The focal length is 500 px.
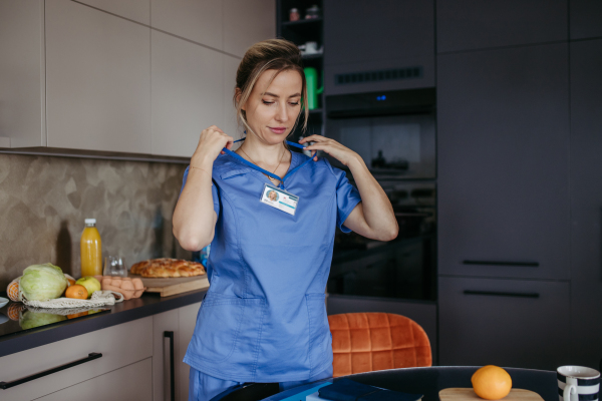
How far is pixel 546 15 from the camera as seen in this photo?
2346 mm

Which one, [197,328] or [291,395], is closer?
[291,395]

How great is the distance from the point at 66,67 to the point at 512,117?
1.95m

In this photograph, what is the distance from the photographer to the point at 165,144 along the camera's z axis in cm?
217

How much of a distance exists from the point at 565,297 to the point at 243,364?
5.94ft

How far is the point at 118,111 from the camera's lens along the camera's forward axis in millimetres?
1928

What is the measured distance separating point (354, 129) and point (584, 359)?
156 cm

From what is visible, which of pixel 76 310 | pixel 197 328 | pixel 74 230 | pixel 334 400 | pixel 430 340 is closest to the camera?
pixel 334 400

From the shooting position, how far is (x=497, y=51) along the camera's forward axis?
7.95ft

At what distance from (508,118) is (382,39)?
0.77 metres

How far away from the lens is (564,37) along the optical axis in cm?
232

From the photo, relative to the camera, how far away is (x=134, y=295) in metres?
1.88

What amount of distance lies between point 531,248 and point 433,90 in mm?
909

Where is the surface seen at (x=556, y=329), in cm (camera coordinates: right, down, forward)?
(119, 60, 233)

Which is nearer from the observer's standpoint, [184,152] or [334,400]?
[334,400]

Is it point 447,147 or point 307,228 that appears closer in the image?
point 307,228

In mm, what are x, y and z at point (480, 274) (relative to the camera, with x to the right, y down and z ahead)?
(883, 364, 2457)

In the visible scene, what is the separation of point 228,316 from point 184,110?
1.38 meters

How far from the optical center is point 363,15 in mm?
2691

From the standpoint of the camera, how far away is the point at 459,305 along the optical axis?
8.18 ft

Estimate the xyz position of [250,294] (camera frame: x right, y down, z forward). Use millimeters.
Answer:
(-116, 214, 1137)

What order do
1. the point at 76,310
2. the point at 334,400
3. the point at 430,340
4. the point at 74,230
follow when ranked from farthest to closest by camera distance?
the point at 430,340, the point at 74,230, the point at 76,310, the point at 334,400

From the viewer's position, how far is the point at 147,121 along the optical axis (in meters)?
2.07
